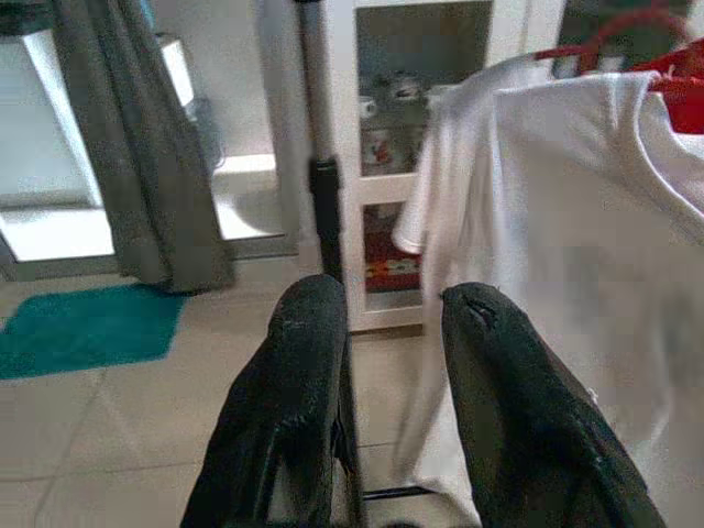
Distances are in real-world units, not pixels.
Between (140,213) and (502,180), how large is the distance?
953 millimetres

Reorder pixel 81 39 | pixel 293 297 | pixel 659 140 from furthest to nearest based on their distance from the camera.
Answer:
pixel 81 39
pixel 659 140
pixel 293 297

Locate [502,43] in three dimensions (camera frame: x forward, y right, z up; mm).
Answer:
(821, 267, 407)

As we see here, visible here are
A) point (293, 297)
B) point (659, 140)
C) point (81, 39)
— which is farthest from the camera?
point (81, 39)

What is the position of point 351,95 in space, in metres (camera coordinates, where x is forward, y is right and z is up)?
(0.821, -0.010, 0.310)

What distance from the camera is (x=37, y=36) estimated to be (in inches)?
39.05

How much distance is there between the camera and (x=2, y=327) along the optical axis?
1.261m

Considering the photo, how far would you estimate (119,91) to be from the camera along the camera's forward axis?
0.959m

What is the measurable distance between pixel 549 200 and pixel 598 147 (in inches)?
2.81

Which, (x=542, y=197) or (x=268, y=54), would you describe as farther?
(x=268, y=54)

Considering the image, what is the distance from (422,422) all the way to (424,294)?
0.859 ft

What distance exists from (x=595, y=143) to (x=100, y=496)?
3.382 feet

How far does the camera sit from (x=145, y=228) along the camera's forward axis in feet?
3.764

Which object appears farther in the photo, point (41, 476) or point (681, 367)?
point (41, 476)

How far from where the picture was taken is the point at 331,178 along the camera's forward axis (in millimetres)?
379

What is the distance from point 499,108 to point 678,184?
0.165 metres

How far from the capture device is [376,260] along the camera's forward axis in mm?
1054

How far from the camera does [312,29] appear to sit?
1.016 ft

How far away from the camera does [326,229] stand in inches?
16.14

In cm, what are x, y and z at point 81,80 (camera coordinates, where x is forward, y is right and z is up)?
(93.1, -57.4, 38.4)

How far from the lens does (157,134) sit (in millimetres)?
1025

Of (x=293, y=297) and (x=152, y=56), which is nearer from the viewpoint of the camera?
(x=293, y=297)

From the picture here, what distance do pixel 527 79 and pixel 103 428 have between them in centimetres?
106.9
